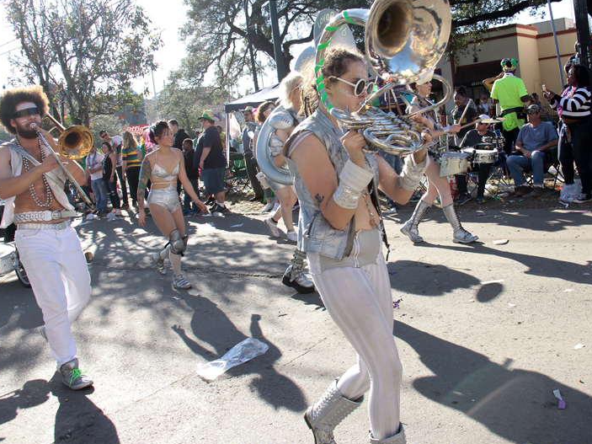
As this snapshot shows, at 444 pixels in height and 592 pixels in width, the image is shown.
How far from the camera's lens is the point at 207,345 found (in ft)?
15.1

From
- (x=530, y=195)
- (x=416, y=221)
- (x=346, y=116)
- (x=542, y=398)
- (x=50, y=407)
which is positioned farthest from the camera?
(x=530, y=195)

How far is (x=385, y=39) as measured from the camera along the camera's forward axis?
2285 millimetres

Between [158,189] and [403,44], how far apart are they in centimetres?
441

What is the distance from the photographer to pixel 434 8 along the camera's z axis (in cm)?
230

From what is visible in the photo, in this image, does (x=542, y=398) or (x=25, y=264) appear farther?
(x=25, y=264)

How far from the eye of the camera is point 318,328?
4.60 metres

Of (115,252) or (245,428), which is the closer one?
(245,428)

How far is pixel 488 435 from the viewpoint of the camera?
276 centimetres

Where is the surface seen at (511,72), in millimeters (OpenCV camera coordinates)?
(4211, -2927, 10242)

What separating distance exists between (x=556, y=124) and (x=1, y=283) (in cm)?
1681

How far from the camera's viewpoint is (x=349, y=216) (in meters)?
2.24

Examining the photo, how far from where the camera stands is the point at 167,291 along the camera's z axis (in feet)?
21.2

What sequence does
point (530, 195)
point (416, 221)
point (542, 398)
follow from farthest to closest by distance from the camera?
1. point (530, 195)
2. point (416, 221)
3. point (542, 398)

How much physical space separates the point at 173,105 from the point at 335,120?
39756 millimetres

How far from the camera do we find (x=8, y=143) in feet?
13.3

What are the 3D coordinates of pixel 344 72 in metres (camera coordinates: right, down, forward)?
(0.21, -0.65, 2.30)

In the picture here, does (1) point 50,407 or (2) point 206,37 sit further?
(2) point 206,37

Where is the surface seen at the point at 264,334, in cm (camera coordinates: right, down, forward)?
(-28, 99, 468)

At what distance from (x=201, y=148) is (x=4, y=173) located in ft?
26.9

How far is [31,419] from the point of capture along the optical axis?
3671 mm

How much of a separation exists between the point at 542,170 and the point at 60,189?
7.53 meters

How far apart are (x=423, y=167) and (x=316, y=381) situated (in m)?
1.87
